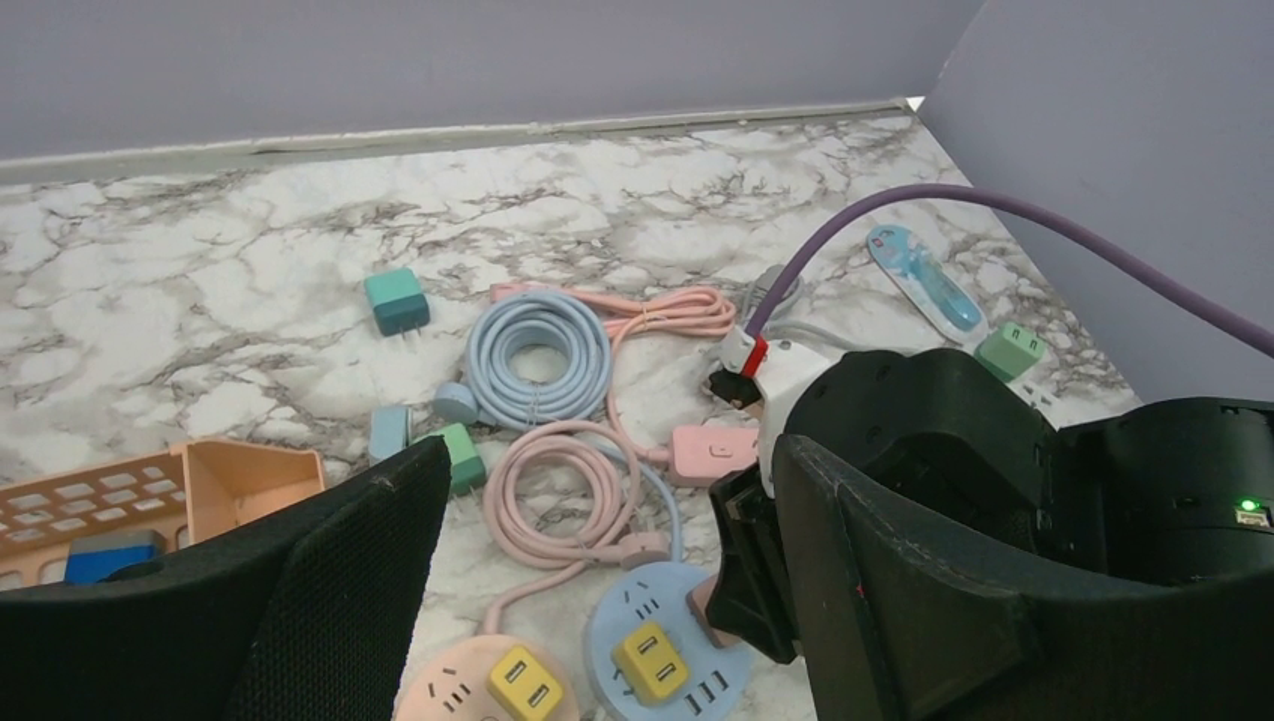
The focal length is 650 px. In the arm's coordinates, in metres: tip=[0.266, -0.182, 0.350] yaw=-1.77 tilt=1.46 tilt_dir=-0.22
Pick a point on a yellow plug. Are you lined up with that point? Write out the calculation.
Yellow plug: pixel (648, 660)
Where the gripper would land, going straight down: (529, 653)
Error right in the picture ≈ 0.069 m
Error up in the picture ≈ -0.001 m
Picture right, in the arm's axes = (cos(yaw), sin(yaw)) = (cos(-1.77), sin(-1.77)) = (-0.198, -0.980)
Picture up, in the arm's axes = (-sin(yaw), cos(yaw)) = (0.980, -0.198)
Move = error right × picture right + error up × picture up = 0.069 × (-0.198, -0.980) + (-0.001) × (0.980, -0.198) = (-0.015, -0.067) m
New position = tip + move = (0.266, -0.182) + (-0.015, -0.067) = (0.251, -0.249) m
Length of the move = √((-0.015)² + (-0.067)²) = 0.069 m
Lined up (within 0.02 m)? 0.069 ≥ 0.02, so no
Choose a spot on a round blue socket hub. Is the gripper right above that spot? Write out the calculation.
Round blue socket hub: pixel (643, 600)
Where the gripper would land, going straight down: (529, 653)
Error right in the picture ≈ 0.076 m
Error up in the picture ≈ 0.044 m
Picture right, in the arm's axes = (cos(yaw), sin(yaw)) = (cos(-1.77), sin(-1.77)) = (-0.198, -0.980)
Picture up, in the arm's axes = (-sin(yaw), cos(yaw)) = (0.980, -0.198)
Move = error right × picture right + error up × picture up = 0.076 × (-0.198, -0.980) + 0.044 × (0.980, -0.198) = (0.028, -0.083) m
New position = tip + move = (0.266, -0.182) + (0.028, -0.083) = (0.294, -0.265) m
Length of the move = √(0.028² + (-0.083)²) = 0.088 m
Lined up (within 0.02 m)? 0.088 ≥ 0.02, so no
